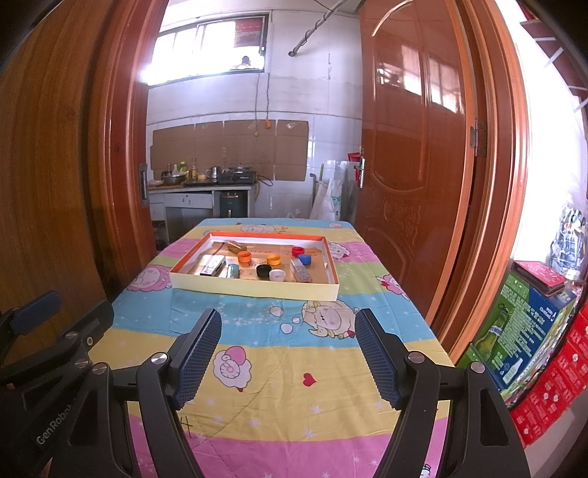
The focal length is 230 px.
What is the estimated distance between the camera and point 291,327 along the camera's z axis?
0.30 meters

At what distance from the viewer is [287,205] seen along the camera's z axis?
2369 millimetres

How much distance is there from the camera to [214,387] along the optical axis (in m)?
0.20

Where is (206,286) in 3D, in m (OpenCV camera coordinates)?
(-0.143, 0.059, 0.366)

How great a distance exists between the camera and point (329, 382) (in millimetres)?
223

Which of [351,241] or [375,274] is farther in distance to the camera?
[351,241]

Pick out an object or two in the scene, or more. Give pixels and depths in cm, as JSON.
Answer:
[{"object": "flat white box", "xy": [212, 265], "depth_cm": 43.5}, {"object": "brown block", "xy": [236, 245], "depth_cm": 51.7}, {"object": "table", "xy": [279, 368], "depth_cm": 24.0}, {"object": "black cap", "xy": [263, 270], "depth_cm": 43.4}, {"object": "shallow tray", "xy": [253, 291], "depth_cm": 36.7}, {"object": "red cap", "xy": [297, 251], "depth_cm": 52.2}]

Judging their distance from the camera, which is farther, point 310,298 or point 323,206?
point 323,206

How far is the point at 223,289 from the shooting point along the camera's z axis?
36.7 cm

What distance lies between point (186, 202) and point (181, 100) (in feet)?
4.20

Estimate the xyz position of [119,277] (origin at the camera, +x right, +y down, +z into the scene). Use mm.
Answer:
(-363, 54, 380)

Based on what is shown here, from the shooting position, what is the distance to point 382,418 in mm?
171

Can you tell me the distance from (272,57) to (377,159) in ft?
6.30

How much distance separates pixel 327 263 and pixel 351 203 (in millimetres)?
1539

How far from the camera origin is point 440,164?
0.55m

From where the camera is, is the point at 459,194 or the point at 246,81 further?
the point at 246,81

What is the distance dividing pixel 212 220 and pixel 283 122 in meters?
1.79

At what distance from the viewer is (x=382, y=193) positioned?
0.98 metres
